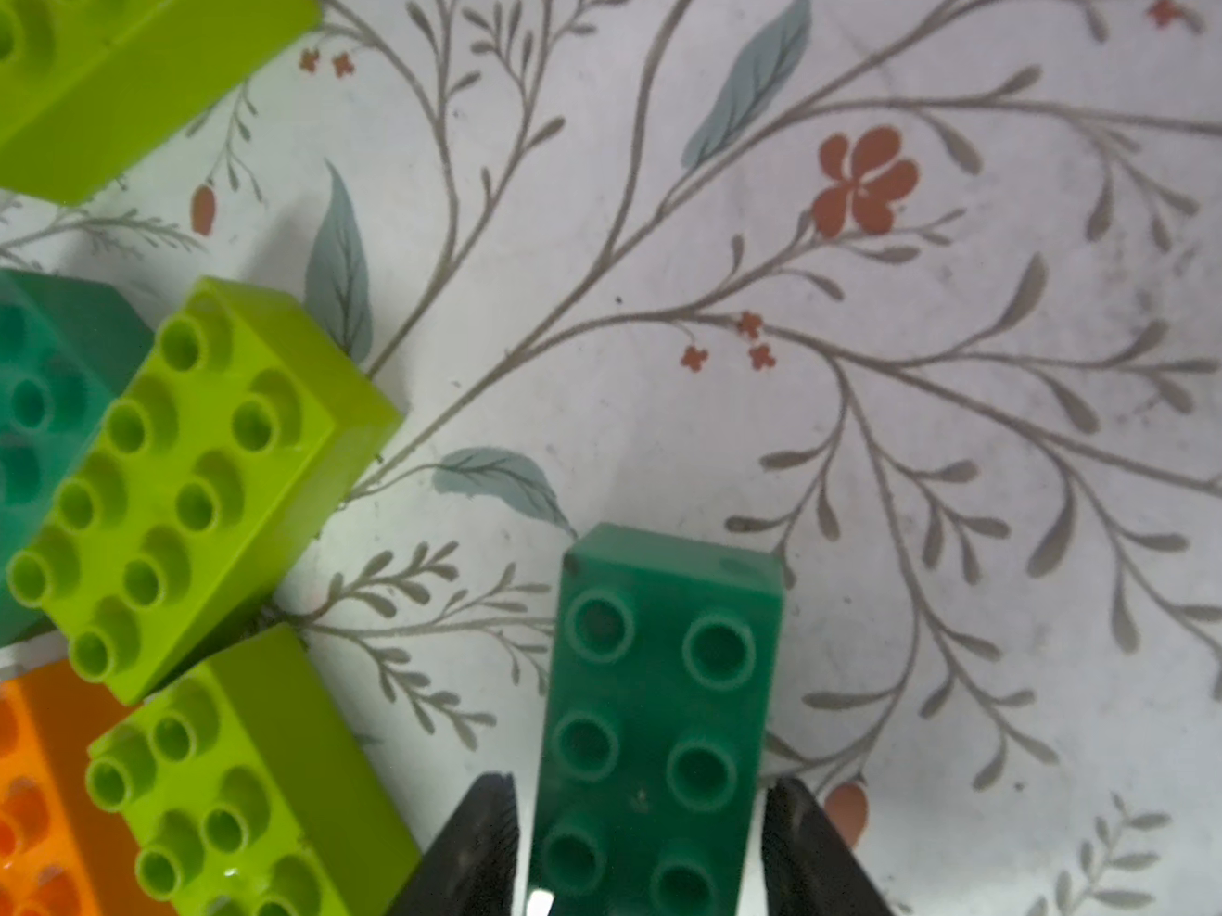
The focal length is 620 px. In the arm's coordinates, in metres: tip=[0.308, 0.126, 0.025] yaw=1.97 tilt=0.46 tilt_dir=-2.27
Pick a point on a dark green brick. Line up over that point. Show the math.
Dark green brick: pixel (657, 754)
Going straight down, the gripper lands at: (642, 817)
Offset right in the image ≈ 0.003 m
Offset up in the image ≈ 0.013 m
Image right, in the arm's axes = (cos(yaw), sin(yaw)) = (cos(1.97), sin(1.97)) = (-0.389, 0.921)
Image up, in the arm's axes = (-sin(yaw), cos(yaw)) = (-0.921, -0.389)
Move = offset right × image right + offset up × image up = 0.003 × (-0.389, 0.921) + 0.013 × (-0.921, -0.389) = (-0.013, -0.002) m
Goal = tip + move = (0.308, 0.126) + (-0.013, -0.002) = (0.295, 0.124) m
Distance to move = √((-0.013)² + (-0.002)²) = 0.013 m
Lined up to begin with (within 0.02 m)? 0.013 < 0.02, so yes
